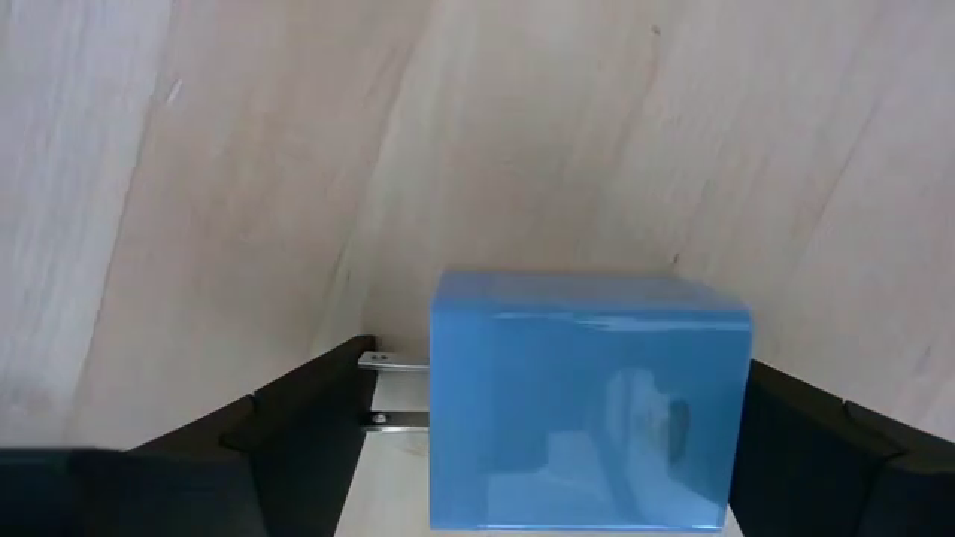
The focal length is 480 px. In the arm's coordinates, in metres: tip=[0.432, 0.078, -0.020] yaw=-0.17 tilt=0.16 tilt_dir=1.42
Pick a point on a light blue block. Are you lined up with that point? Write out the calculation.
Light blue block: pixel (590, 402)
Spot straight below the gripper: (526, 357)
Gap right in the image: about 0.007 m
Gap up in the image: about 0.006 m (as if seen from straight overhead; perspective puts the point's pixel below the landing spot)
Image right, in the arm's axes = (cos(yaw), sin(yaw)) = (cos(-0.17), sin(-0.17)) = (0.986, -0.169)
Image up, in the arm's axes = (-sin(yaw), cos(yaw)) = (0.169, 0.986)
Move = gap right * image right + gap up * image up = 0.007 * (0.986, -0.169) + 0.006 * (0.169, 0.986) = (0.008, 0.005) m
Target = tip + move = (0.432, 0.078) + (0.008, 0.005) = (0.440, 0.083) m
Distance to move = sqrt(0.008^2 + 0.005^2) = 0.009 m
Lined up (within 0.02 m)? 0.009 < 0.02, so yes
